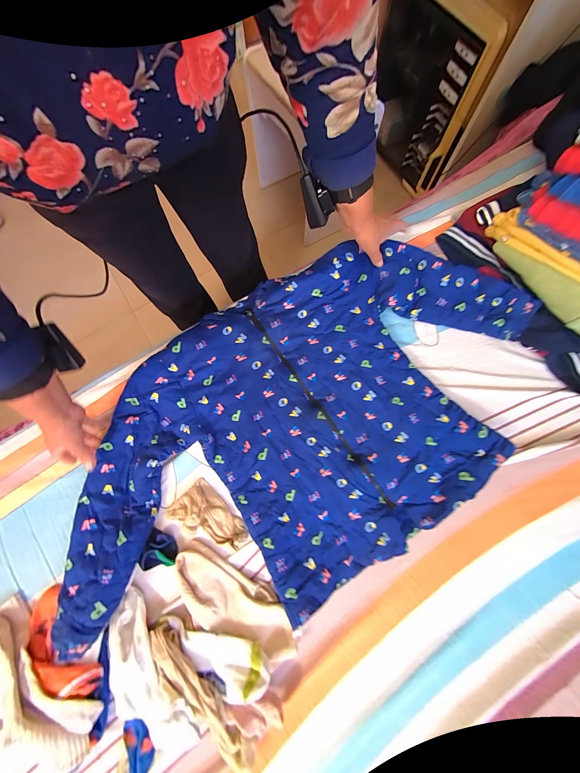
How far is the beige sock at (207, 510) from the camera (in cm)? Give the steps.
Endpoints: (182, 494), (237, 551)
Physical span: about 13.7 cm
Span in the image = sqrt((237 - 182)^2 + (551 - 494)^2) = 79 px
Focal length: about 250 px
Distance from the camera = focal length * physical span / span in the image = 250 * 13.7 / 79 = 43.4 cm
